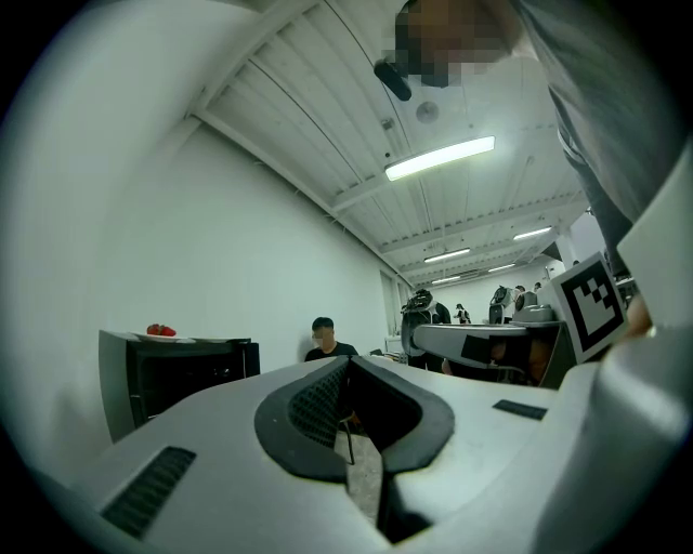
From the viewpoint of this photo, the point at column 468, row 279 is 402.8 cm away.
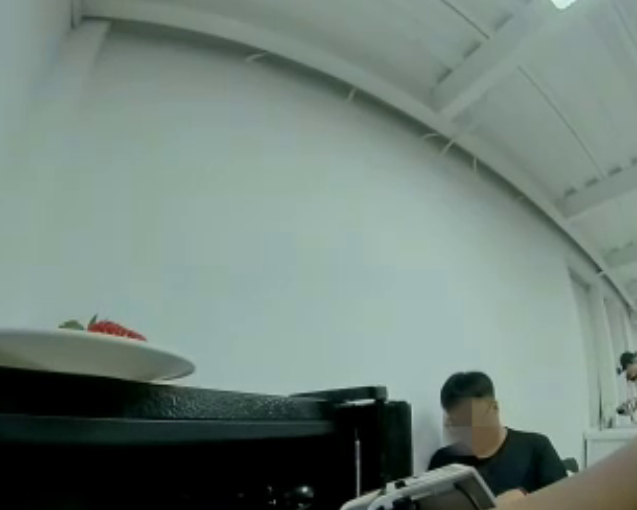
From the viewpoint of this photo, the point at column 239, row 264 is 105.1 cm away.
